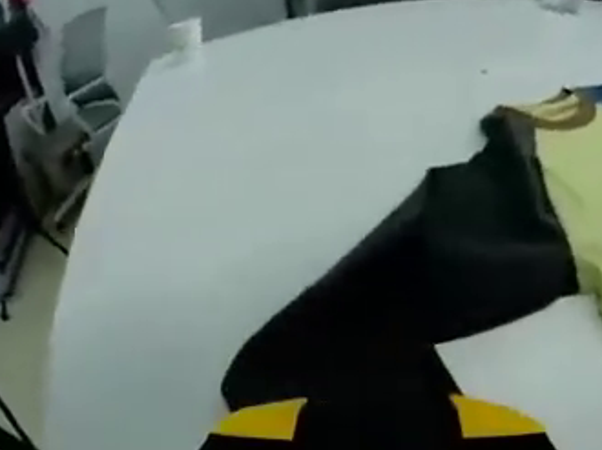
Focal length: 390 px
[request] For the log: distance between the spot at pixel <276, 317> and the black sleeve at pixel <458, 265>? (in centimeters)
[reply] 10.3 cm
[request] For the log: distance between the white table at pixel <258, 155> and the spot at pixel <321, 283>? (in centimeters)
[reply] 18.0 cm
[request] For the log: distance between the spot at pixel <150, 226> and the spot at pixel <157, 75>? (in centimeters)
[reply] 52.4 cm
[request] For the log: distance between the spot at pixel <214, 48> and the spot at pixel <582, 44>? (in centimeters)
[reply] 74.3 cm
